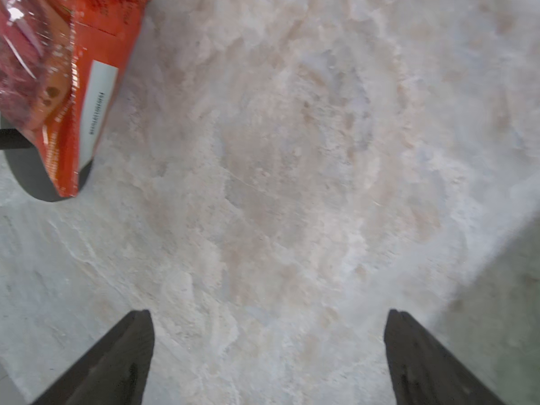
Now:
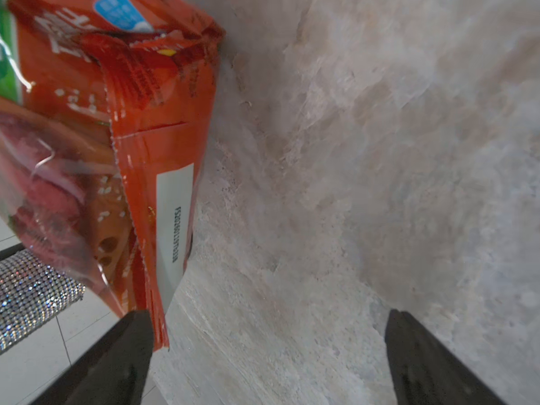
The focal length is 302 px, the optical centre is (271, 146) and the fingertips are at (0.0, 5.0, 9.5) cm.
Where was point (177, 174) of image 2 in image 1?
[106, 68]
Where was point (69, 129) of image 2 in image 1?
[46, 3]
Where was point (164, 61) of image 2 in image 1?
out of view
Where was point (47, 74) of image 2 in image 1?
out of view
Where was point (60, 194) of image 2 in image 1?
[27, 44]
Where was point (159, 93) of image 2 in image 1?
[106, 9]
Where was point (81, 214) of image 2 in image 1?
[38, 63]
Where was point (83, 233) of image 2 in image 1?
[36, 76]
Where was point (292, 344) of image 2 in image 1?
[169, 237]
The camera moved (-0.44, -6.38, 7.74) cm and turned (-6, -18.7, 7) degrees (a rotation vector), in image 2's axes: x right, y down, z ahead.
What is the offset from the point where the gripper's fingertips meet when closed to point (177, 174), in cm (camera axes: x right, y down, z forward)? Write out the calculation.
Same point in image 1: (106, 68)
Lens distortion: small, but non-square pixels can throw off triangulation
Depth by eye ≈ 11.3 cm
Right of the camera = (x - centre x) · depth / focal length = (177 - 271) · 11.3 / 302 = -3.5 cm
Down from the camera = (y - centre y) · depth / focal length = (174 - 146) · 11.3 / 302 = 1.0 cm
Offset = (right, down, depth) - fingertips = (-3.5, 1.0, 11.3) - (0.0, 5.0, 9.5) = (-3.5, -4.0, 1.8) cm
Would the fingertips close on that exact spot? no
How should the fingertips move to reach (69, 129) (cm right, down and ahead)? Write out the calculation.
Same point in image 1: (46, 3)
Lens distortion: small, but non-square pixels can throw off triangulation
Depth by eye ≈ 8.9 cm
Right of the camera = (x - centre x) · depth / focal length = (69 - 271) · 8.9 / 302 = -6.0 cm
Down from the camera = (y - centre y) · depth / focal length = (129 - 146) · 8.9 / 302 = -0.5 cm
Offset = (right, down, depth) - fingertips = (-6.0, -0.5, 8.9) - (0.0, 5.0, 9.5) = (-6.0, -5.5, -0.6) cm
Would the fingertips close on that exact spot? no
